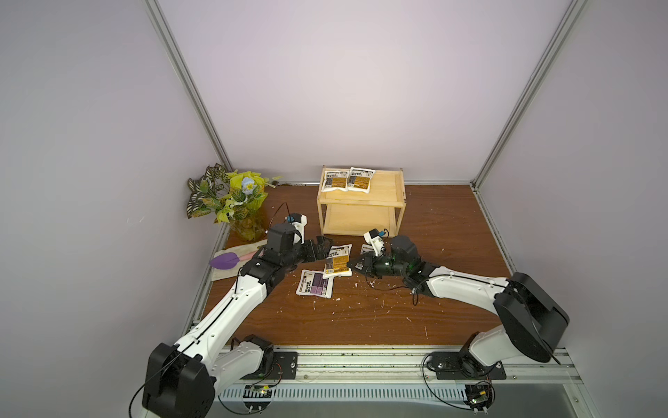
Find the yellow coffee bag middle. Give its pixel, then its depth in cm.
(359, 179), 93.0 cm
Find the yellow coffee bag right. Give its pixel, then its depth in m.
(334, 180), 0.936 m
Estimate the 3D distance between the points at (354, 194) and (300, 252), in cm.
31.4
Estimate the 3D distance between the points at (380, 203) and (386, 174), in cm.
15.3
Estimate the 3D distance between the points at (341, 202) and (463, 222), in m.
0.581
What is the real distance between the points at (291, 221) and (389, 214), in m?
0.510
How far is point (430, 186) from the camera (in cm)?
122.2
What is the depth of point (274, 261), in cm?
61.2
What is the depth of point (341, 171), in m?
0.976
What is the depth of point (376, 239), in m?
0.789
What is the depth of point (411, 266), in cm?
67.2
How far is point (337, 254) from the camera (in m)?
0.847
